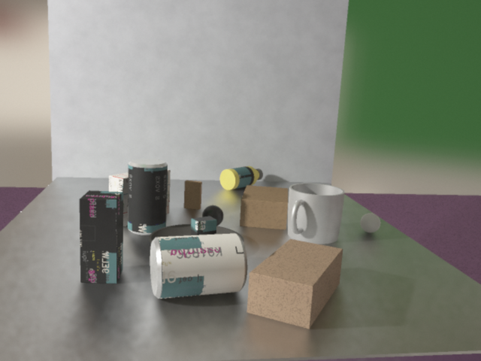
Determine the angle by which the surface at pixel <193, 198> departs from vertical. around 0°
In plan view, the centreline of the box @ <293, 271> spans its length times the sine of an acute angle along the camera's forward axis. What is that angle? around 65°
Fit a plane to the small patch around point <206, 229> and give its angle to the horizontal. around 90°
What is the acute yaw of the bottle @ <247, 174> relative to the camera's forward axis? around 40°
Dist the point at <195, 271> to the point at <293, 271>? around 11.5 centimetres
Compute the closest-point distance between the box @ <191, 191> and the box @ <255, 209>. around 9.1 centimetres
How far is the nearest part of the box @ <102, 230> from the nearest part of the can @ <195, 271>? around 4.3 centimetres
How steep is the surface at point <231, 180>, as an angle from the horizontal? around 90°
